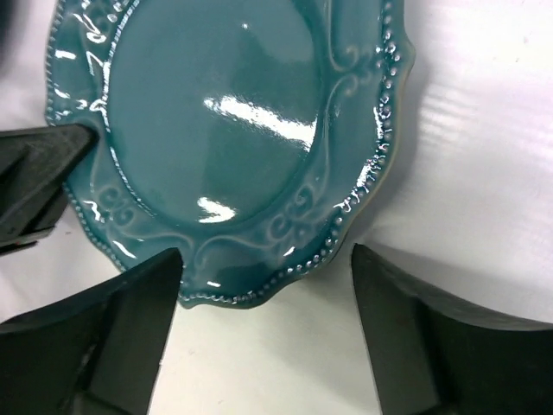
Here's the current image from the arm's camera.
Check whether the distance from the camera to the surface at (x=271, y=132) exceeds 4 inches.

yes

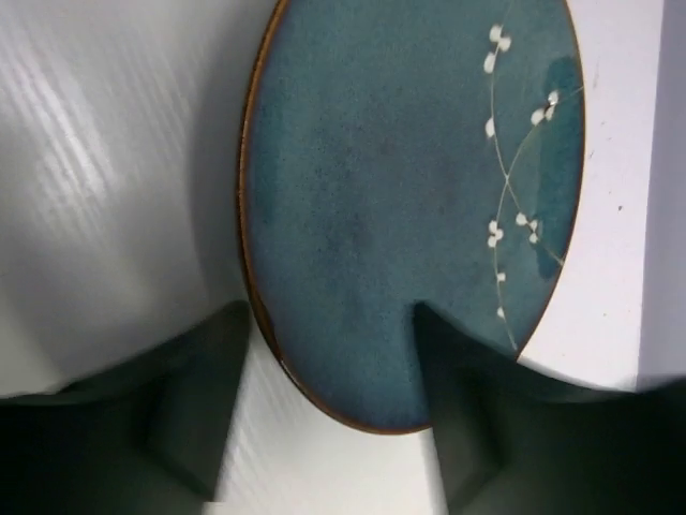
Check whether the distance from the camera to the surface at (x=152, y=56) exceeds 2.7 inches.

yes

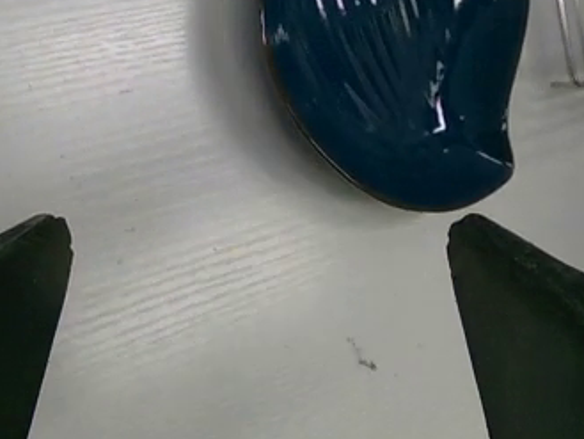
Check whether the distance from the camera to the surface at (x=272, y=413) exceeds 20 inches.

no

